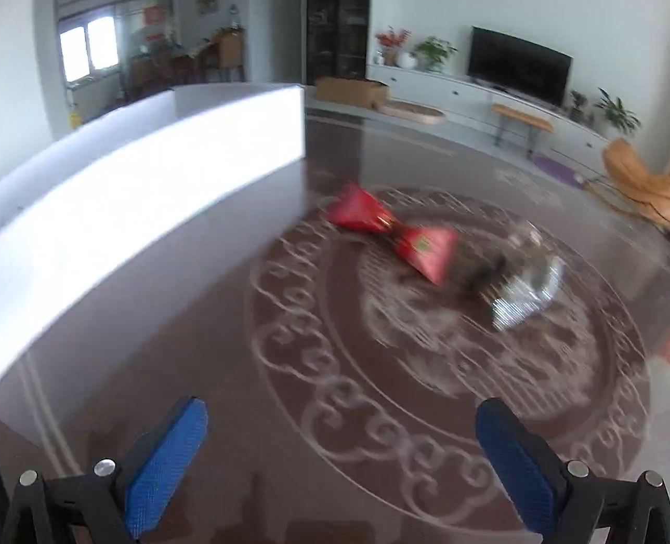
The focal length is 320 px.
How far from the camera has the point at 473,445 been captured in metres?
0.14

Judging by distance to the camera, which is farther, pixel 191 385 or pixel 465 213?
pixel 465 213

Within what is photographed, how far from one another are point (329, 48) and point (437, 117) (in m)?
1.58

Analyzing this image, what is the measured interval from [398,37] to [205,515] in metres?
3.52

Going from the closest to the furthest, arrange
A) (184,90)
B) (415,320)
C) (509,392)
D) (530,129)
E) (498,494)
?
(498,494) < (509,392) < (415,320) < (184,90) < (530,129)

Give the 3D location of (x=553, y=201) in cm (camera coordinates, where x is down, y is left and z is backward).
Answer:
(-10.8, -30.5, -36.5)

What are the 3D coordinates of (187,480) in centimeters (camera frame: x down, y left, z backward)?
(10.6, 7.8, -12.7)

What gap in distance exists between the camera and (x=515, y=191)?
369 millimetres

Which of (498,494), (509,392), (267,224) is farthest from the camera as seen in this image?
(267,224)

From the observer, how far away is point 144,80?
3711mm

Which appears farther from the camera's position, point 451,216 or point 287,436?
point 451,216

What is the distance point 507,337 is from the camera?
198 mm

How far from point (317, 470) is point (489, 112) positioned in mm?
2952

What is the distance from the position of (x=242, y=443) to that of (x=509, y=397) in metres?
0.16

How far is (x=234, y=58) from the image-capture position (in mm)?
3571

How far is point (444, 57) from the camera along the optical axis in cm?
238.1

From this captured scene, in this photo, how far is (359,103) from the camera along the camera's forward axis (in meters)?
2.66

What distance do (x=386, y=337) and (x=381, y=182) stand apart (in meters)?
0.22

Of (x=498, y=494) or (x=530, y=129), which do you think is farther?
(x=530, y=129)

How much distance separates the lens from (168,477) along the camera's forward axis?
69mm

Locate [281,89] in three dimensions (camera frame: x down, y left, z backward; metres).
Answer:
(-0.216, 0.062, -0.326)

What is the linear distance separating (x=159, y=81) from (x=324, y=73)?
267.7 cm

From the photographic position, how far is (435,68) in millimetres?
2476
